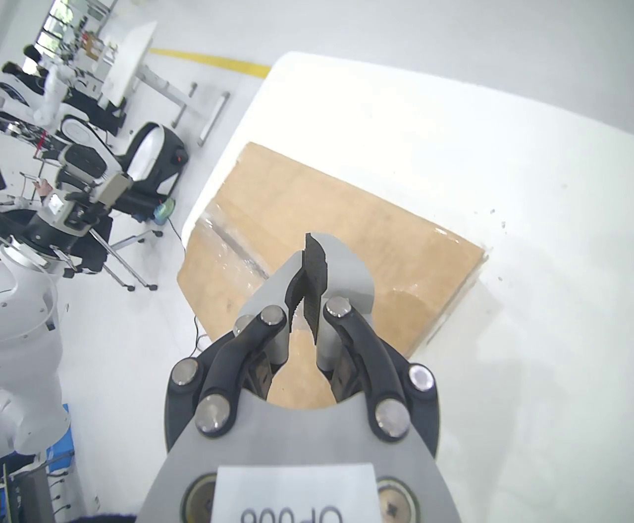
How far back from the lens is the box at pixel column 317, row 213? around 232mm
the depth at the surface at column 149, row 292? around 2030mm
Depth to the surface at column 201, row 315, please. around 321mm
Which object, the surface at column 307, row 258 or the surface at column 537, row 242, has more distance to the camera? the surface at column 537, row 242
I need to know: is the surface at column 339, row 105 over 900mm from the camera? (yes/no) no
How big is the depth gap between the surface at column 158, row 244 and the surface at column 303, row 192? around 1842mm
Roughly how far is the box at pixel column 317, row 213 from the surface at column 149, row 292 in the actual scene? around 2280mm
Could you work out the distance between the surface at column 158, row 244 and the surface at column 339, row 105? around 2148mm
